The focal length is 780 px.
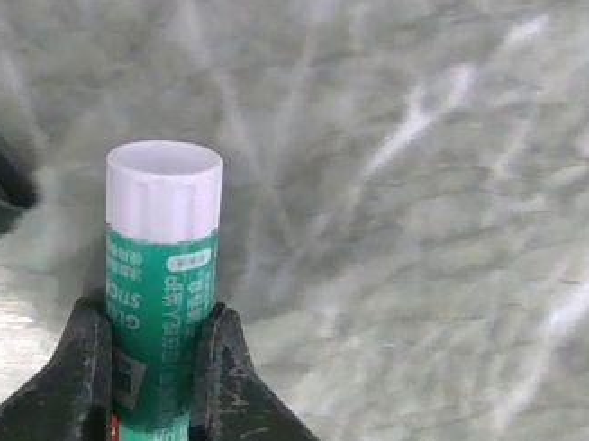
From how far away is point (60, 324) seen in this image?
148mm

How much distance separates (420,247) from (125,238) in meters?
0.06

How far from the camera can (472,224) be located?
0.16 meters

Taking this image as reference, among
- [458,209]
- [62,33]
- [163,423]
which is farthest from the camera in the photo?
[458,209]

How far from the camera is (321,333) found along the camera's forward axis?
161mm

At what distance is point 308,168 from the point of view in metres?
0.15

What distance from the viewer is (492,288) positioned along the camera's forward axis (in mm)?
165

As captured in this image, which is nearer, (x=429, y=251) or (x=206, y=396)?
(x=206, y=396)

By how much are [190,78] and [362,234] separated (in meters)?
0.05

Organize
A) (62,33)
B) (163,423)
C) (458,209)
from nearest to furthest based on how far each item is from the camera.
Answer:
(163,423) < (62,33) < (458,209)

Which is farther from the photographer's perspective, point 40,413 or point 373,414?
point 373,414

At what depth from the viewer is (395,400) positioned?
0.562 ft

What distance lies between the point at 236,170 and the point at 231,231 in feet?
0.04

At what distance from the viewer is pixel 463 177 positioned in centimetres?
15.4

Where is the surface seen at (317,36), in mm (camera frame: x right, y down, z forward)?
(4, -32, 137)

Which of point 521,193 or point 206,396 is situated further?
point 521,193

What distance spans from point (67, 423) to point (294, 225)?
0.07 m

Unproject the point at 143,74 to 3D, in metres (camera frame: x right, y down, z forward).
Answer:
(-0.026, -0.025, 0.133)

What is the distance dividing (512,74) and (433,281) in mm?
43

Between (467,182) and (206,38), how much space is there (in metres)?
0.06

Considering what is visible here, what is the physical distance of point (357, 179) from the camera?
149mm

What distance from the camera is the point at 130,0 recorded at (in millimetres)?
128

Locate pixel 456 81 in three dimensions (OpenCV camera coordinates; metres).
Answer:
(0.029, -0.025, 0.146)
